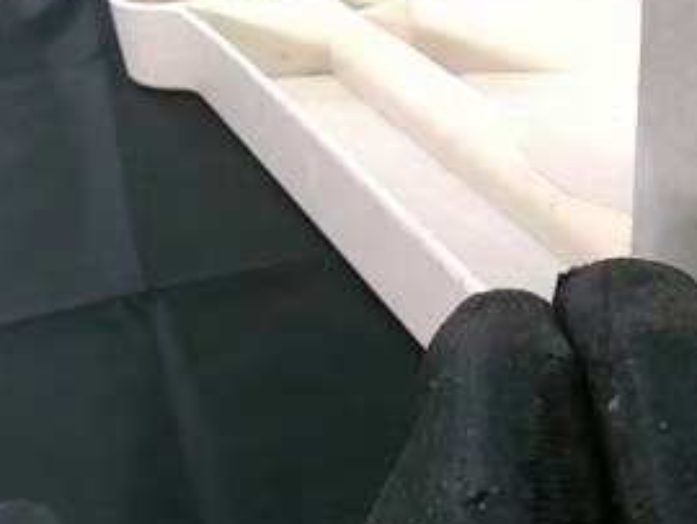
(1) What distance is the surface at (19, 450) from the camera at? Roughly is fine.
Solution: 10 inches
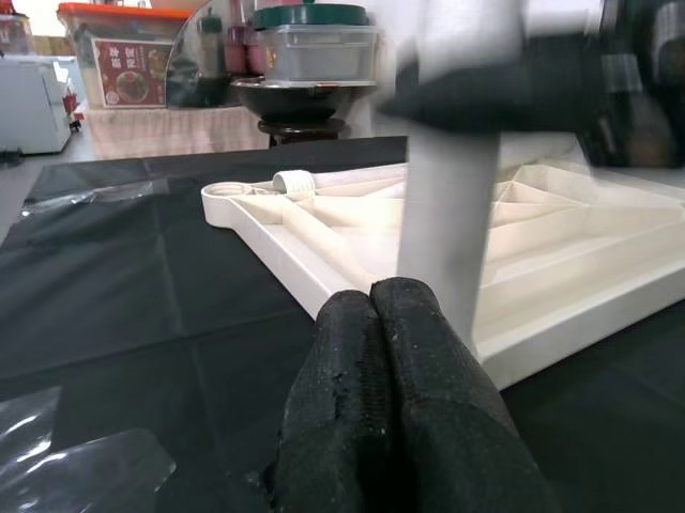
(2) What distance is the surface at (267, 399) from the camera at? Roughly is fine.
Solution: 9 inches
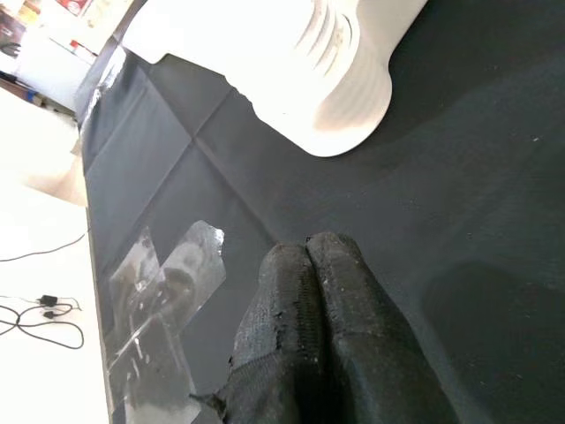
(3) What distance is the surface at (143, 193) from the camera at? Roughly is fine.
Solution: 14 inches
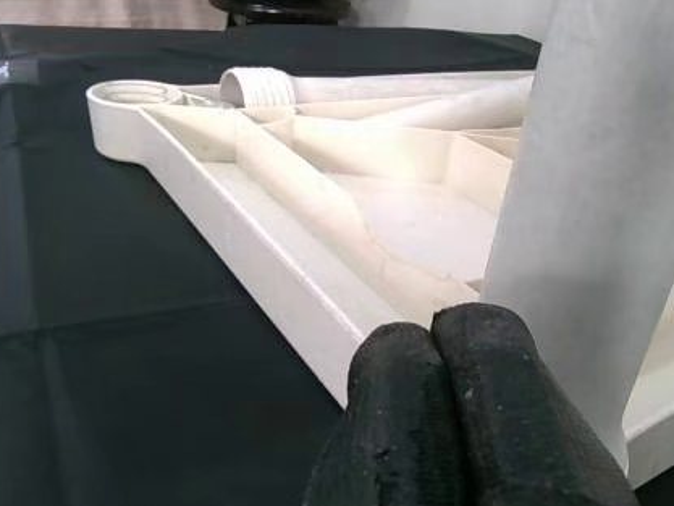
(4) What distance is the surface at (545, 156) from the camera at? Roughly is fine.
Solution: 5 inches
